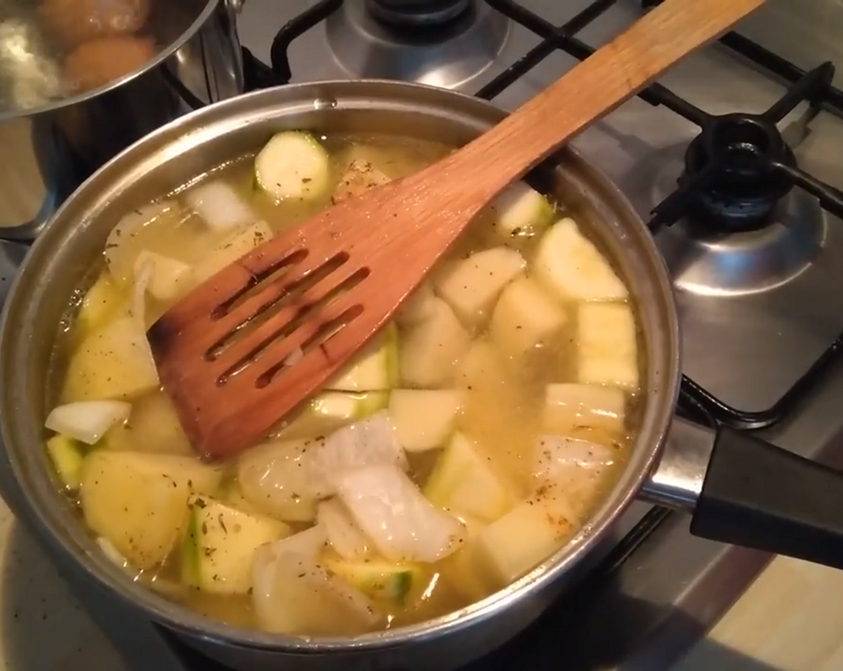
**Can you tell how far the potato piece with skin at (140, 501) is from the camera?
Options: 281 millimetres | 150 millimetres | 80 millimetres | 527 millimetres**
527 millimetres

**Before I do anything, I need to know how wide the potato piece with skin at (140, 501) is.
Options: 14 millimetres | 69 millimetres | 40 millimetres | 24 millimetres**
40 millimetres

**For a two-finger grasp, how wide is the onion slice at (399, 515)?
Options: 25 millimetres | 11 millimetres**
25 millimetres

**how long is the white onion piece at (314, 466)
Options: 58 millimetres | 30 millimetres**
58 millimetres

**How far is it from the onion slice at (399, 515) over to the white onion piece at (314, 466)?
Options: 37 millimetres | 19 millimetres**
37 millimetres

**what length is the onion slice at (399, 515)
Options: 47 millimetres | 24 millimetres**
47 millimetres

